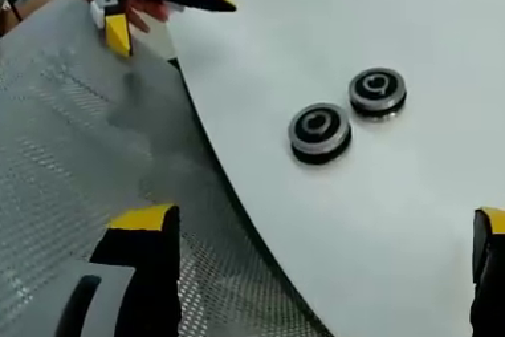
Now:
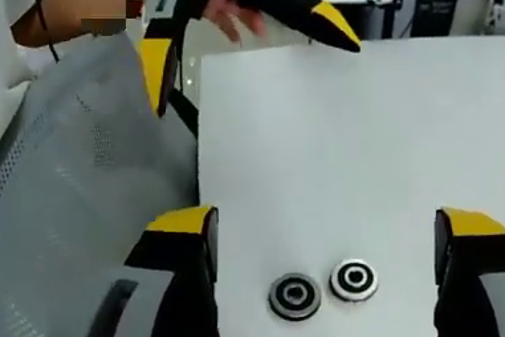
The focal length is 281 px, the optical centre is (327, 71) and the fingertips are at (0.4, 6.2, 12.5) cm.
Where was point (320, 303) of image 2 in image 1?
[346, 127]
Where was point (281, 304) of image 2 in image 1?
[304, 140]
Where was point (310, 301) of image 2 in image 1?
[335, 128]
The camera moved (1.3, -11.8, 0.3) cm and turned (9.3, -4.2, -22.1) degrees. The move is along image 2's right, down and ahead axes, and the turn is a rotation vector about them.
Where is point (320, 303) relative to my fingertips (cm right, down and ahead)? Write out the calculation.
Match in image 1: (346, 127)
Lens distortion: too large to triangulate
Depth ≈ 17.2 cm
Right of the camera ≈ -0.6 cm
Down from the camera ≈ 18.9 cm
Offset = (right, down, depth) - fingertips = (-0.6, 18.9, 17.2) - (0.4, 6.2, 12.5) = (-1.0, 12.7, 4.7) cm
Would closing now pinch that exact spot? no
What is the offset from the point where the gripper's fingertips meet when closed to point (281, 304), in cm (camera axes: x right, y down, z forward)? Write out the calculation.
Match in image 1: (304, 140)
Lens distortion: too large to triangulate
Depth ≈ 16.4 cm
Right of the camera ≈ -3.7 cm
Down from the camera ≈ 18.5 cm
Offset = (right, down, depth) - fingertips = (-3.7, 18.5, 16.4) - (0.4, 6.2, 12.5) = (-4.1, 12.3, 3.9) cm
Would closing now pinch that exact spot? no
